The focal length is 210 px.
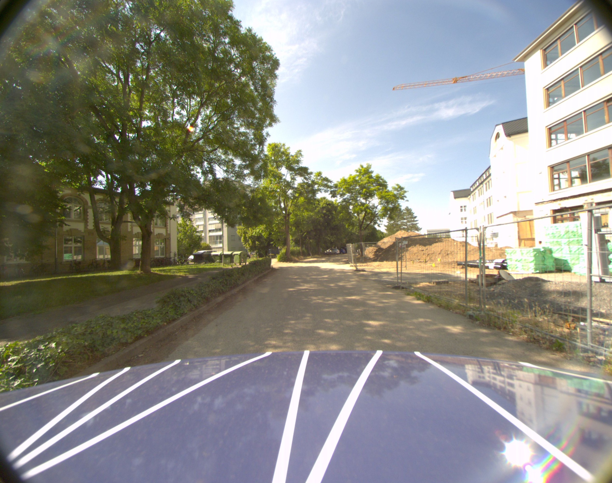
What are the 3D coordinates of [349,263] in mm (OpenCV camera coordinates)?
(4303, 1968, 22104)

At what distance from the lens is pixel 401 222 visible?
78.5 metres

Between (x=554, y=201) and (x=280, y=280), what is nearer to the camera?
(x=280, y=280)

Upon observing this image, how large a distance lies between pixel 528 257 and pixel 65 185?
18756 mm

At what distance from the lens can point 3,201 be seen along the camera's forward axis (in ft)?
27.6

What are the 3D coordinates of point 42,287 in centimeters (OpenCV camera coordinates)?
(-1183, 195, 961)

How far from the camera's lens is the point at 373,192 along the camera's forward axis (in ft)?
83.1

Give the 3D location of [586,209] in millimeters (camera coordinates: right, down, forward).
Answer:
(23183, -2876, 17858)

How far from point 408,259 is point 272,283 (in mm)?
15530

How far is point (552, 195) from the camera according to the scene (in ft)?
66.3

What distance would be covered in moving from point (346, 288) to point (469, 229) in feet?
260

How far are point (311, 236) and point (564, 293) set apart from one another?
30.8 metres

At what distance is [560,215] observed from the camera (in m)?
21.6

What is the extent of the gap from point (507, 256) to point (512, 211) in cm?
2676

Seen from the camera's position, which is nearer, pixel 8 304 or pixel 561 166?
pixel 8 304

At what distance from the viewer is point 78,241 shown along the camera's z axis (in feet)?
69.0

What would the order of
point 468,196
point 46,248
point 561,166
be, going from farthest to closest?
1. point 468,196
2. point 561,166
3. point 46,248

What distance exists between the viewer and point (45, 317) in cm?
554

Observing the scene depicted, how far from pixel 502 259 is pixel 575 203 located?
38.4ft

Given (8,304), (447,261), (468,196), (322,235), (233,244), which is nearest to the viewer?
(8,304)

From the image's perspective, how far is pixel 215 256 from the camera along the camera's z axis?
23.5 metres

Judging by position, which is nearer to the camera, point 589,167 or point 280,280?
point 280,280

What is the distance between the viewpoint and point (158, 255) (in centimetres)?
2506
